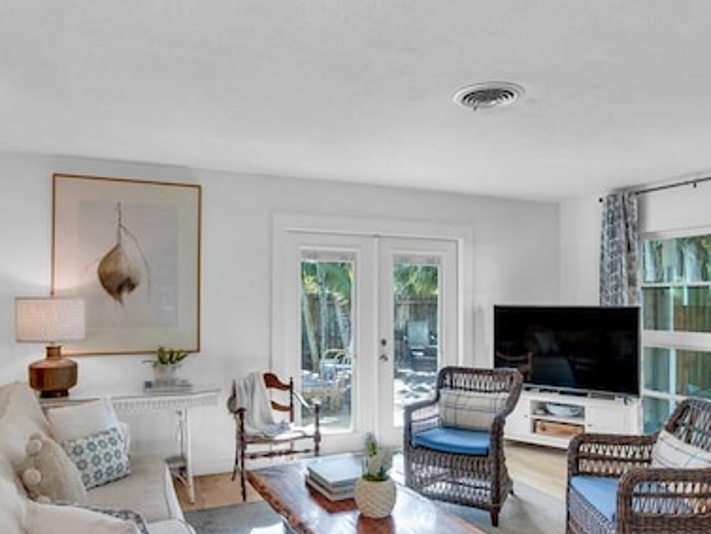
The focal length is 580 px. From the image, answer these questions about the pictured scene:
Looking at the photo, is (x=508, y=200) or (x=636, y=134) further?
(x=508, y=200)

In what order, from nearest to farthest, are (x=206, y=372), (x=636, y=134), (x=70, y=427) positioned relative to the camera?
1. (x=70, y=427)
2. (x=636, y=134)
3. (x=206, y=372)

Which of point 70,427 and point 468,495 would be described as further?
point 468,495

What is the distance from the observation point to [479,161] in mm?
4057

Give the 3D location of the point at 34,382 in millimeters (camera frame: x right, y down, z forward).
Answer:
(-1917, 690, 3354)

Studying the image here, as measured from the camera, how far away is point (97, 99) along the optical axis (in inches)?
111

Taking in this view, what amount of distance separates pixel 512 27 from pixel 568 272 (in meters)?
3.98

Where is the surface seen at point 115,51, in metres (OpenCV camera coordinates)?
(-0.95, -0.84, 2.29)

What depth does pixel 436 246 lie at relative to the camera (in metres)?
5.26

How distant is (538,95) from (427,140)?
2.83 ft

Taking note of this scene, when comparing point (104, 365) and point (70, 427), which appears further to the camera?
point (104, 365)

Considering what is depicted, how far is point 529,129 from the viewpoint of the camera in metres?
3.34

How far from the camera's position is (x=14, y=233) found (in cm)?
375

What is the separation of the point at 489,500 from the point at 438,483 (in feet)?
1.14

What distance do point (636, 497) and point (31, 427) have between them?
8.48ft

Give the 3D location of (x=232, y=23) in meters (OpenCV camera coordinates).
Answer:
(-0.43, -0.85, 2.07)

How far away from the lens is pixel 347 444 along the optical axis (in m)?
4.78

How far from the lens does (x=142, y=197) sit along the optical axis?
161 inches

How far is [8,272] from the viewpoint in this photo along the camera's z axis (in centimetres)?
372

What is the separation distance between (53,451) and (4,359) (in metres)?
2.02

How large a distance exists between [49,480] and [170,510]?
0.57m

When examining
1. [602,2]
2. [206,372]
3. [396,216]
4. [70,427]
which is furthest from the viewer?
[396,216]

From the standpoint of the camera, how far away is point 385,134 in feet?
11.2
